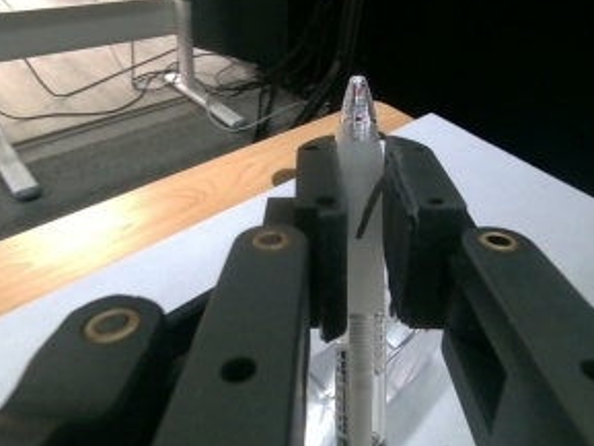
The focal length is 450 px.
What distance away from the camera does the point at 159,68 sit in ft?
6.786

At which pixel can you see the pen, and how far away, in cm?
(360,270), 10.2 cm

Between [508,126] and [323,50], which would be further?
[323,50]

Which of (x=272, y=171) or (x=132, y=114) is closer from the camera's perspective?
(x=272, y=171)

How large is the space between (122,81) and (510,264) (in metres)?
2.135

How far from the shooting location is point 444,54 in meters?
1.244

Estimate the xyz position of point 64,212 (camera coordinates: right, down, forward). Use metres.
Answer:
(-0.668, -0.030, 1.334)

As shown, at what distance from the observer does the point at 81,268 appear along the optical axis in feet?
1.256

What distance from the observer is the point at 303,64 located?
5.878 ft

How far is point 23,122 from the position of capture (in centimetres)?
165.1

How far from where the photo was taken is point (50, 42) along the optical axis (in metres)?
1.492

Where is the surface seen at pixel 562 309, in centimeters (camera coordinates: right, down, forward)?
(3.7, 1.2, 6.0)

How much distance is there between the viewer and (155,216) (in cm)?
43.8

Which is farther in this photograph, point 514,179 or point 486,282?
point 514,179

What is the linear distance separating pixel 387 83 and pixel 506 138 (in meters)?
0.436

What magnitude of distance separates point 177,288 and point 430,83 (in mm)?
1183

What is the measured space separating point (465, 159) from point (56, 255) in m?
0.448

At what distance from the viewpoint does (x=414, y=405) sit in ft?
0.962
